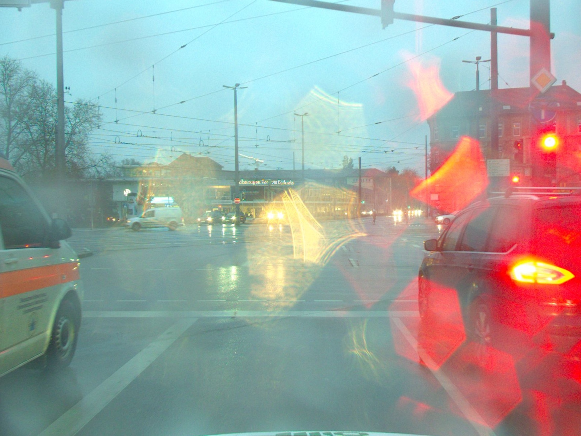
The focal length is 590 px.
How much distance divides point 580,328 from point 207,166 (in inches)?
2223

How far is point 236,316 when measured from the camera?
8.88m

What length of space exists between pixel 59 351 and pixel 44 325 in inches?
17.0

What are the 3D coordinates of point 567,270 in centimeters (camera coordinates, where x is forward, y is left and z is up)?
(503, -238, -43)

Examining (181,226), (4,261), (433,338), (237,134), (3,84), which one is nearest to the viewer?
(4,261)

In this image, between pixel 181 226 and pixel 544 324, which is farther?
pixel 181 226

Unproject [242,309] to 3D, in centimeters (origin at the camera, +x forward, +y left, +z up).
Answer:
(956, 78, -142)

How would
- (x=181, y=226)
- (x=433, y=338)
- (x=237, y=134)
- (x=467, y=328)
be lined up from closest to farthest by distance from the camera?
1. (x=467, y=328)
2. (x=433, y=338)
3. (x=181, y=226)
4. (x=237, y=134)

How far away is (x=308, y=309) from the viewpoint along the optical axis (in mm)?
9544

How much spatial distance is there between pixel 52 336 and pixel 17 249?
2.72ft

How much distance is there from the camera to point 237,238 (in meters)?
60.5

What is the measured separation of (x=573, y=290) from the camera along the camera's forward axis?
498 cm

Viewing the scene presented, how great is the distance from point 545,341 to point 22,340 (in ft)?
14.2

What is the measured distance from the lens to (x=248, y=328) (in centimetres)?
792

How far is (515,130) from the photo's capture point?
43.3 feet

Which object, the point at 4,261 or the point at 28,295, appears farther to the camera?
the point at 28,295

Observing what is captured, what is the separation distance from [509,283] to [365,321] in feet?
11.8

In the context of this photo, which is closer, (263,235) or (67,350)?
(67,350)

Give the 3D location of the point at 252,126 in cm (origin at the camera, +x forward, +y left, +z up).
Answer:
(6006, 393, 891)

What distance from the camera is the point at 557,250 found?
5.06m

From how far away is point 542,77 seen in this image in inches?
509

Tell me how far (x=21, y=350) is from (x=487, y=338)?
12.7ft

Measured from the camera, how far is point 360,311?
9361 millimetres
